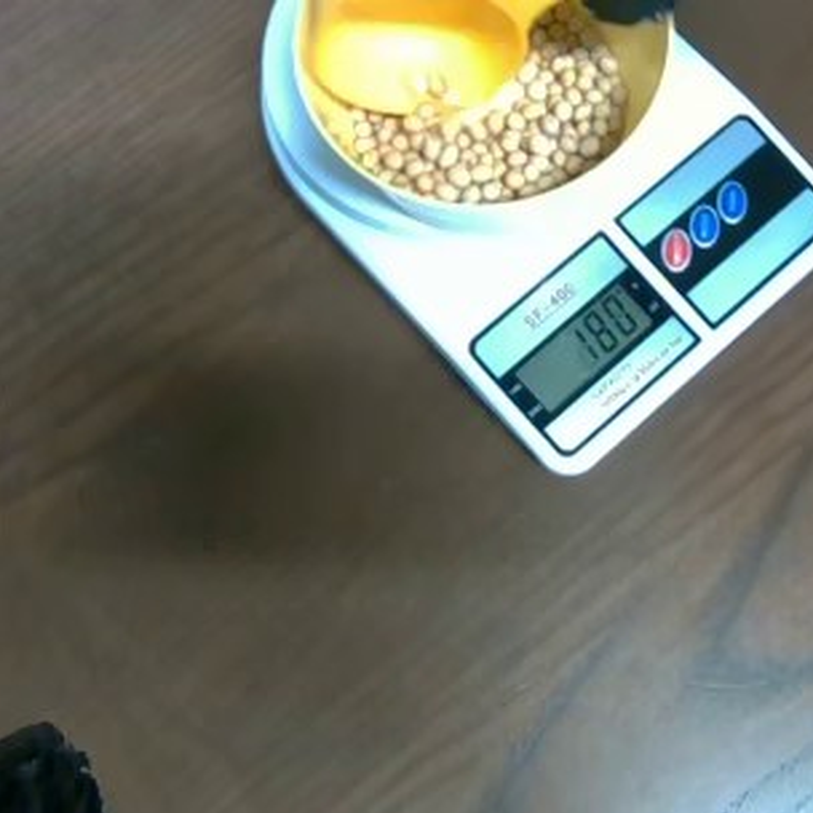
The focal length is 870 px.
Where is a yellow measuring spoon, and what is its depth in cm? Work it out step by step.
Position in the image: (399, 52)
Endpoints: (308, 57), (525, 57)
Span in pixels = 525 - 308 = 217 px
Actual span ≈ 7.7 cm
Distance from the camera = focal length · actual span / span in pixels = 870 · 7.7 / 217 = 30.9 cm
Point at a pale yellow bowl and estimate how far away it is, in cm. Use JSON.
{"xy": [637, 41], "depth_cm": 31.5}
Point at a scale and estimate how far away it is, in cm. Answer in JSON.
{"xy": [576, 306], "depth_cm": 31.9}
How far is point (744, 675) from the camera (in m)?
0.312
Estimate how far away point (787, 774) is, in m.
0.305
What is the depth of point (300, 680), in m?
0.315
